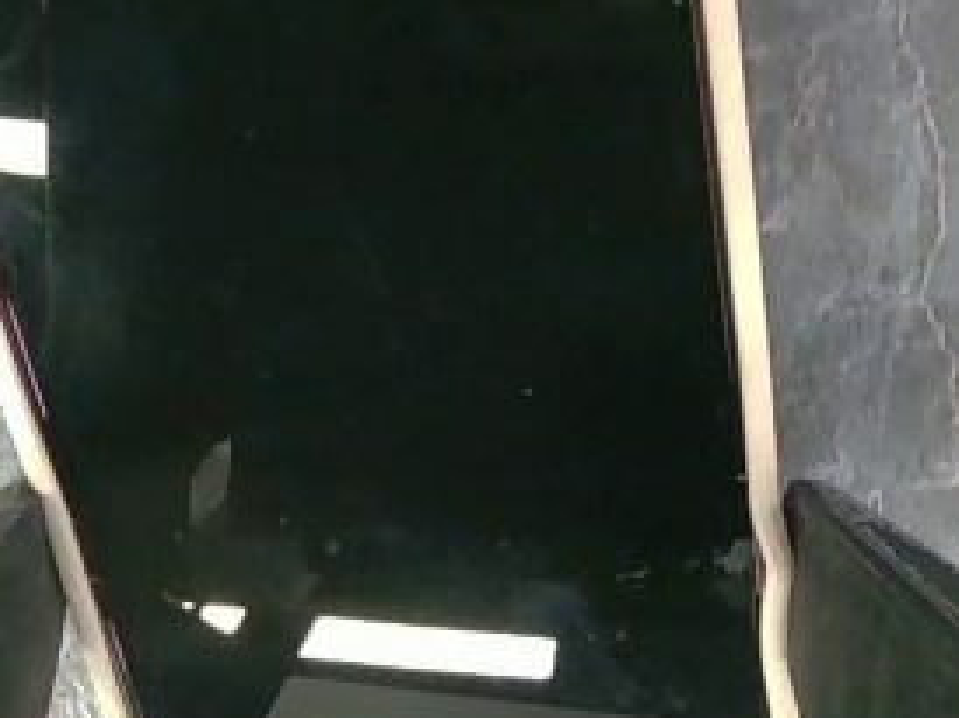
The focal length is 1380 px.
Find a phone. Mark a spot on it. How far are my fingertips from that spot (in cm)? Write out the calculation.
Where the fingertips would meet: at (424, 517), depth: about 14.9 cm
Phone: at (302, 15), depth: about 12.5 cm
Ahead = object depth - fingertip depth = 12.5 - 14.9 = -2.4 cm
Right of the fingertips: about -1.1 cm
Down from the fingertips: about -4.9 cm
Total distance = sqrt(ahead^2 + right^2 + down^2) = sqrt((-2.4)^2 + (-1.1)^2 + (-4.9)^2) = 5.6 cm
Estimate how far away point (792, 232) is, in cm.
14.6
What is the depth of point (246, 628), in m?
0.15
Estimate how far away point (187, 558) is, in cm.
14.5
